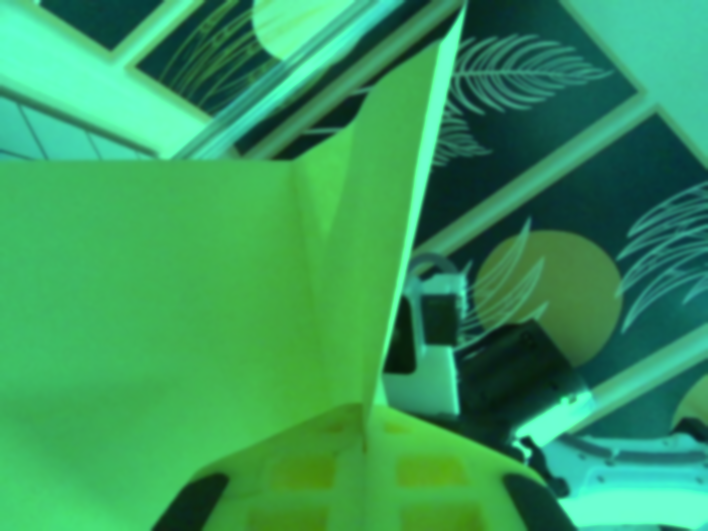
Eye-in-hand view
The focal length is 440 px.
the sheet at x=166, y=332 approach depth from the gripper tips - 6.4cm
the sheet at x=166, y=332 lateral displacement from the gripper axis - left: 7.0cm
